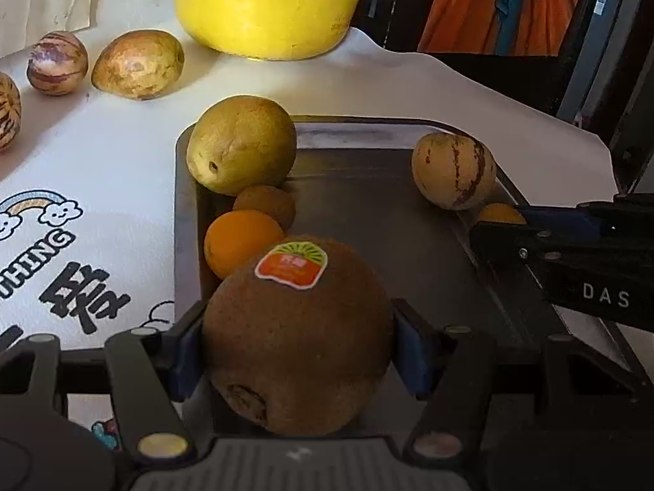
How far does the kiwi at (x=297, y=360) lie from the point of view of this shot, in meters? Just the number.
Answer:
0.109
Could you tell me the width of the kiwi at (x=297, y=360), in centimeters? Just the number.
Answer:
5.4
